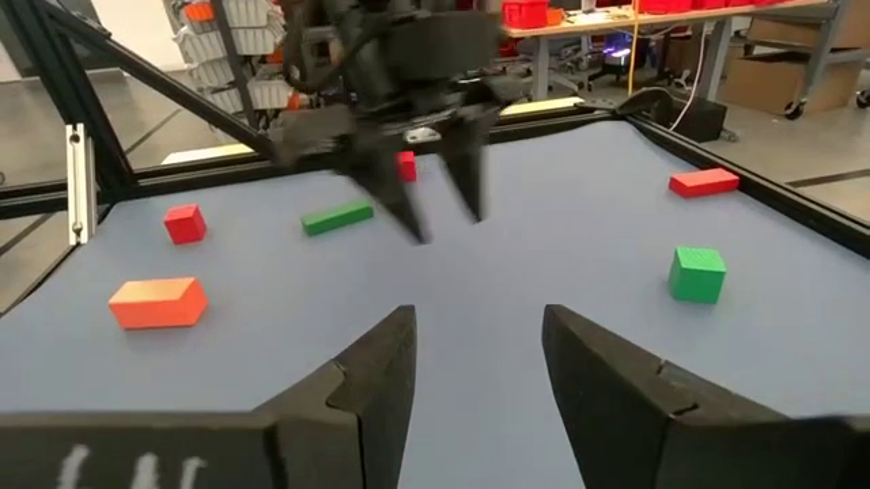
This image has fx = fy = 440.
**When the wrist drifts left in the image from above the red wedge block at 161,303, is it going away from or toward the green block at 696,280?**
away from

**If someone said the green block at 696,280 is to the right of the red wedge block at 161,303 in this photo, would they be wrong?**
no

